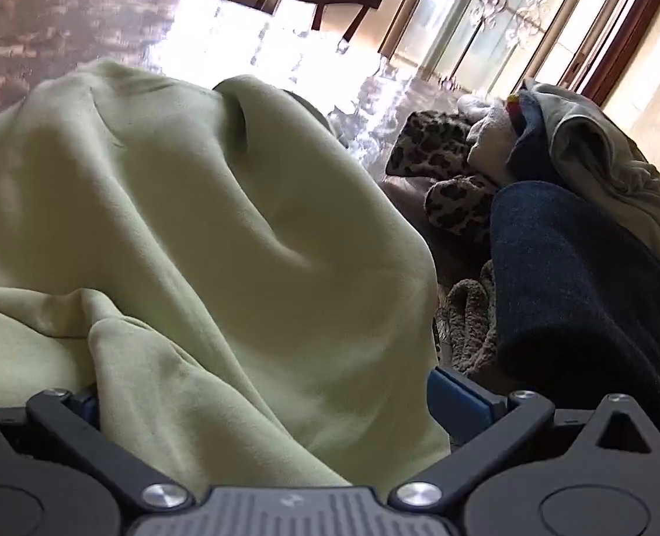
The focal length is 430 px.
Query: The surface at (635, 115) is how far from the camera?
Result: 178.5 centimeters
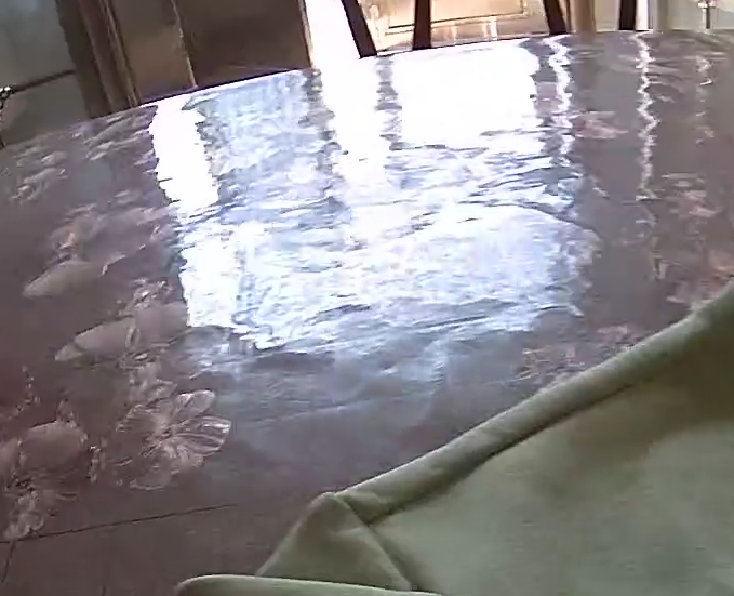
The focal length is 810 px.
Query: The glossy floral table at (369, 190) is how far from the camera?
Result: 38.8 centimeters
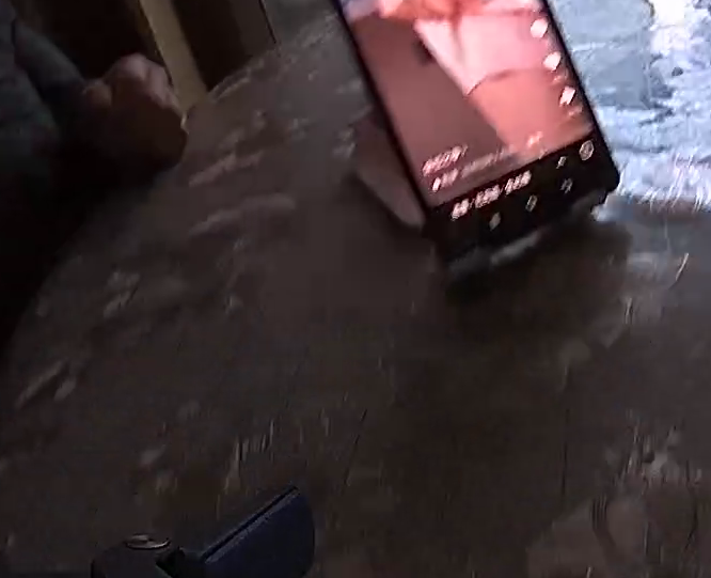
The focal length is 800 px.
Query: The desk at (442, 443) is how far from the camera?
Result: 23.4 centimeters
